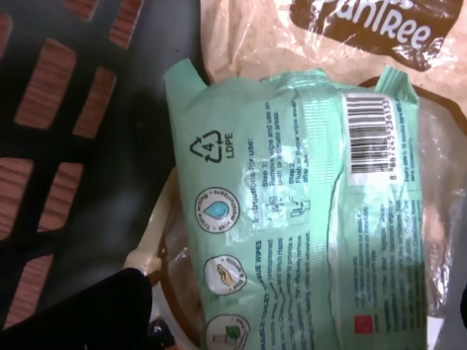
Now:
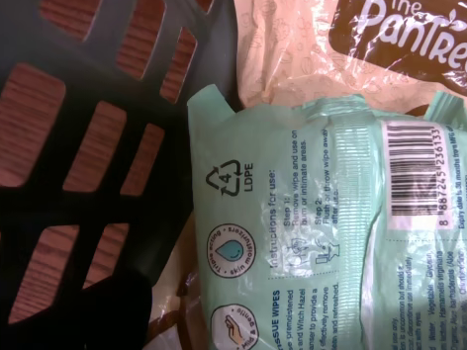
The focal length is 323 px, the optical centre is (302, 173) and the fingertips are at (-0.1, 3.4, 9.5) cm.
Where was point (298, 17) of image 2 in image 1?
out of view
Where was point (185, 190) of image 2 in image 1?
[141, 137]
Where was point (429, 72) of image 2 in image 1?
[380, 46]
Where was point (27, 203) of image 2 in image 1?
out of view
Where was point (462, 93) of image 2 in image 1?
[408, 65]
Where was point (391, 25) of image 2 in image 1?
[346, 2]
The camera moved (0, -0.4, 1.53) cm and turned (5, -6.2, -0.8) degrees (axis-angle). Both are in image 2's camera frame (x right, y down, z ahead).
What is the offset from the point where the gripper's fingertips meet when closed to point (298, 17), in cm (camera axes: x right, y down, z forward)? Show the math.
Match in image 1: out of view, so can't triangulate
Estimated depth: about 12.1 cm
Right of the camera = (x - centre x) * depth / focal length = (298 - 302) * 12.1 / 323 = -0.1 cm
Down from the camera = (y - centre y) * depth / focal length = (17 - 173) * 12.1 / 323 = -5.8 cm
From the fingertips = (right, down, depth) - fingertips = (-0.1, -5.8, 12.1) - (-0.1, 3.4, 9.5) = (0.0, -9.2, 2.6) cm
If I closed now, would that point be between the fingertips? no
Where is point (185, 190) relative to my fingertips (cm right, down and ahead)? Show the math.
Match in image 1: (141, 137)
Lens distortion: too large to triangulate
Estimated depth: about 13.4 cm
Right of the camera = (x - centre x) * depth / focal length = (185 - 302) * 13.4 / 323 = -4.9 cm
Down from the camera = (y - centre y) * depth / focal length = (190 - 173) * 13.4 / 323 = 0.7 cm
From the fingertips = (right, down, depth) - fingertips = (-4.9, 0.7, 13.4) - (-0.1, 3.4, 9.5) = (-4.8, -2.7, 3.9) cm
If I closed now, would that point be between the fingertips? no
